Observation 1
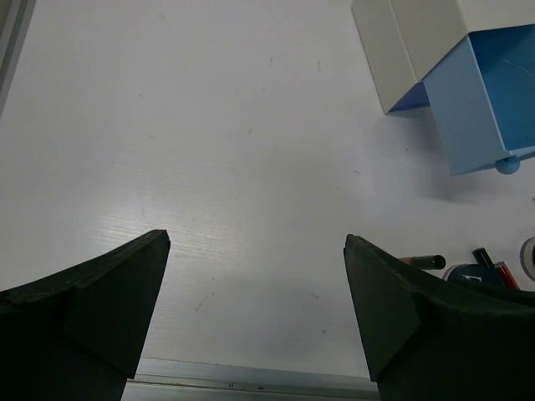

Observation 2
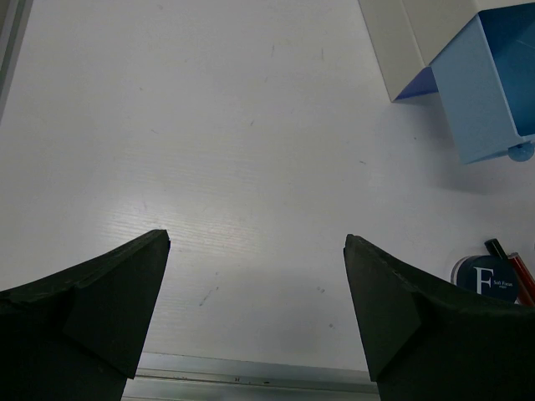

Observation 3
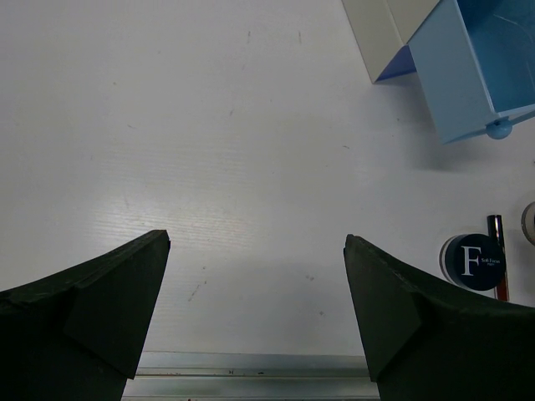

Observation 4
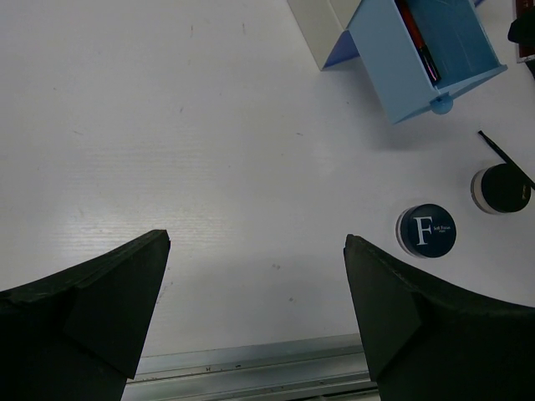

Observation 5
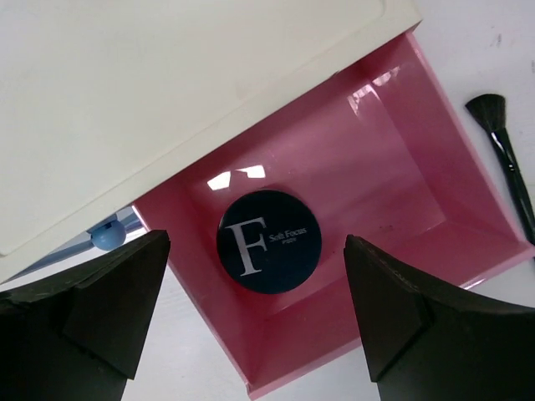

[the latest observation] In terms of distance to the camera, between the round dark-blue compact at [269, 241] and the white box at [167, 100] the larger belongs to the round dark-blue compact.
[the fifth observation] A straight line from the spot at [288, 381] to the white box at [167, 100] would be 5.7 in long.
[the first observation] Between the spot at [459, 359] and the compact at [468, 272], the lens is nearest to the spot at [459, 359].
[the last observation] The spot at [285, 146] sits 8.7 in from the camera.
